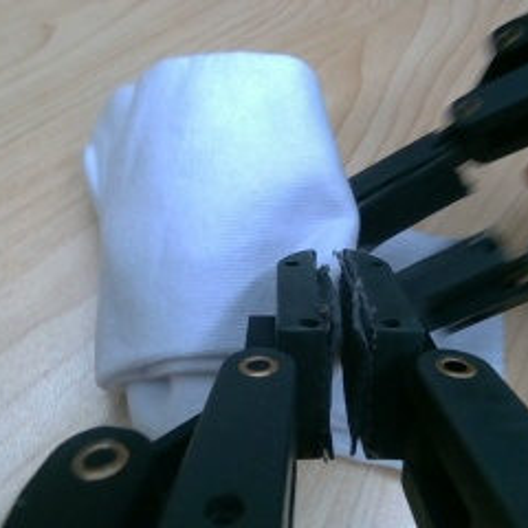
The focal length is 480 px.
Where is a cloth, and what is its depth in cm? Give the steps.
Position in the image: (221, 194)
Endpoints: (104, 249), (355, 236)
Span in the image = √((355 − 104)² + (249 − 236)²) = 251 px
Physical span ≈ 5.5 cm
Distance from the camera = focal length × physical span ÷ span in the image = 480 × 5.5 ÷ 251 = 10.5 cm
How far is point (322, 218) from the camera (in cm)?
10.3
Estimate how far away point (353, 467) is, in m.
0.130
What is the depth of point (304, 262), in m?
0.092
